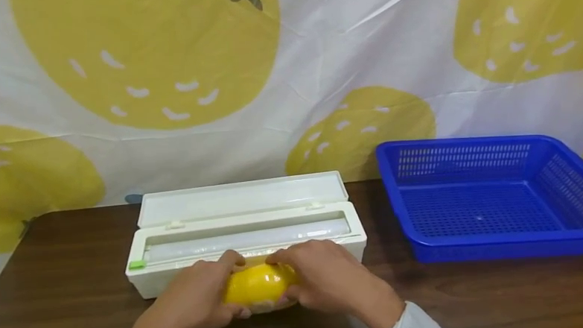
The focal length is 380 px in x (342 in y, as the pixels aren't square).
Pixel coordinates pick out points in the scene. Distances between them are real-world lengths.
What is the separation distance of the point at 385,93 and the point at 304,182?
8.60 inches

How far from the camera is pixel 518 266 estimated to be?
1.965 ft

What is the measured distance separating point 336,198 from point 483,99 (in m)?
0.34

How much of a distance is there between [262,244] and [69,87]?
362mm

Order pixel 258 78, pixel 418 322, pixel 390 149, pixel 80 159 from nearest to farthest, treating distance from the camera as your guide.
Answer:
pixel 418 322
pixel 258 78
pixel 80 159
pixel 390 149

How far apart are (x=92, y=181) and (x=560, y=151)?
836 millimetres

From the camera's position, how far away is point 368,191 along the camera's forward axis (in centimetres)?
77.9

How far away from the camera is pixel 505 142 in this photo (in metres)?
0.72

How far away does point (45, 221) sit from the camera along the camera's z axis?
0.74 metres

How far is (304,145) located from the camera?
68.1 centimetres

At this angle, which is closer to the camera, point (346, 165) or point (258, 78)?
point (258, 78)

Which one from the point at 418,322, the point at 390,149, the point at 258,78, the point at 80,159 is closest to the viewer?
the point at 418,322

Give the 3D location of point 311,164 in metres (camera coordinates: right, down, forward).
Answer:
(0.039, 0.001, 0.737)

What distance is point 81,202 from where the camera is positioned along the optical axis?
73.5 centimetres

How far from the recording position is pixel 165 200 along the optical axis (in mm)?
640

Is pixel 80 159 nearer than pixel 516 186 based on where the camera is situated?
Yes

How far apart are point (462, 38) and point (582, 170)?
323mm

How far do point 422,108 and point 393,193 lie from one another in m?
0.20

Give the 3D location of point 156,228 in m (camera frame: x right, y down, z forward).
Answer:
(-0.205, 0.108, 0.594)

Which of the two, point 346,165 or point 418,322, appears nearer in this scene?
point 418,322

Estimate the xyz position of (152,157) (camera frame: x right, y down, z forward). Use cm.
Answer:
(-23.2, -1.2, 64.9)

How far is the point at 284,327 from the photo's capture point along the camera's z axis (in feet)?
1.72

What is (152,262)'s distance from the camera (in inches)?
21.72
